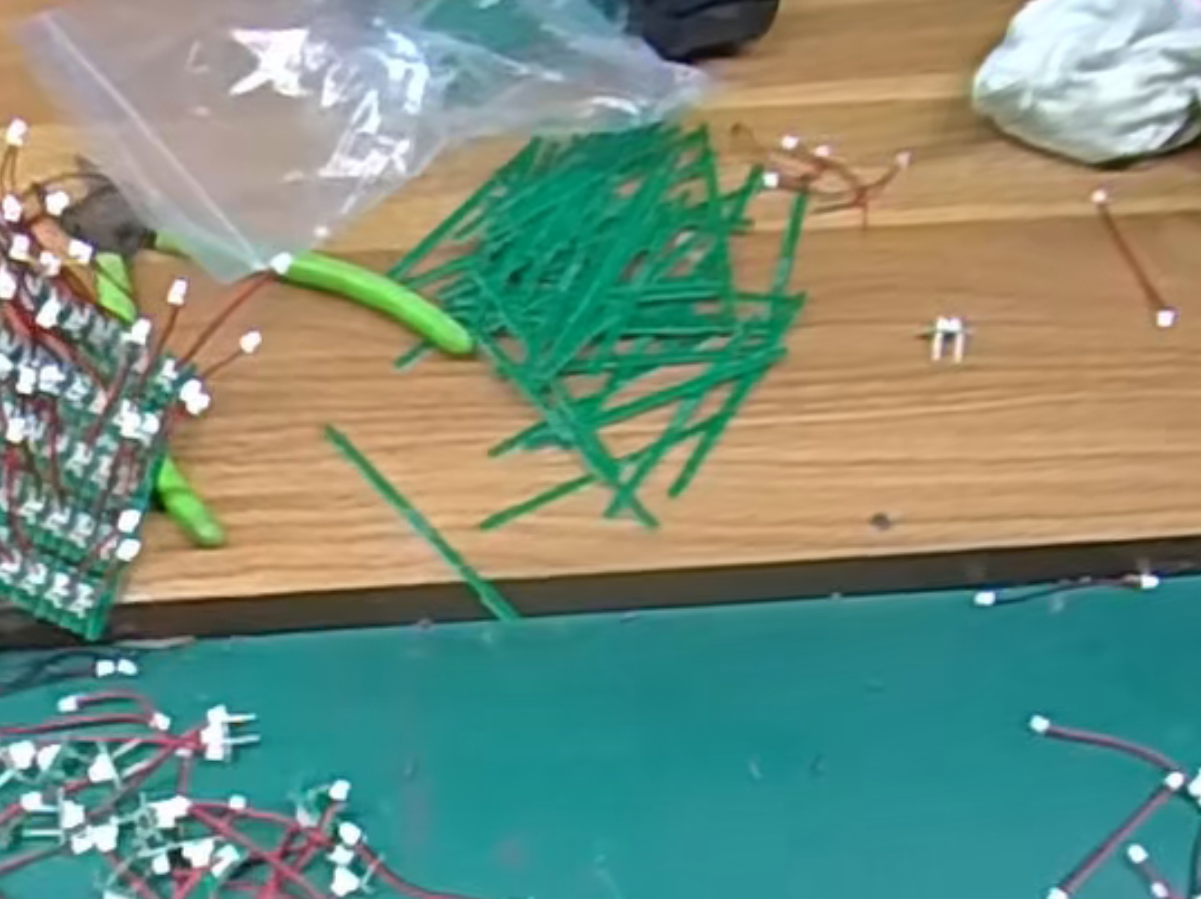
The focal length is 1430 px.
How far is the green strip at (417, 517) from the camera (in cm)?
42.3
